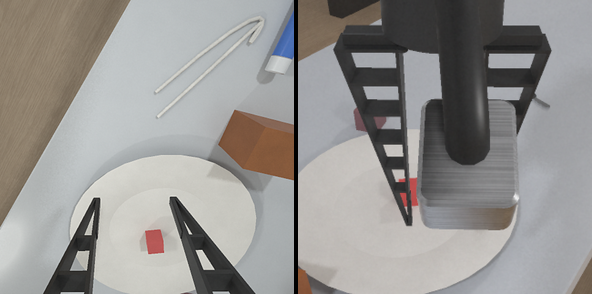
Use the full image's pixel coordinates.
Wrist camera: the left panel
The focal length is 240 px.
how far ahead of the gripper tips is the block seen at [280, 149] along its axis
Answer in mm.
87 millimeters
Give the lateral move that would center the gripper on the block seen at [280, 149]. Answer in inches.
5.5 inches to the right
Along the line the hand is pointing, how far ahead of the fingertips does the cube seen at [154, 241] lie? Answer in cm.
11.5 centimeters
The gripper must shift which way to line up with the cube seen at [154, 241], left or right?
right
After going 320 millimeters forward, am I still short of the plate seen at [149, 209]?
no
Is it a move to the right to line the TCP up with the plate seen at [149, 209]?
yes
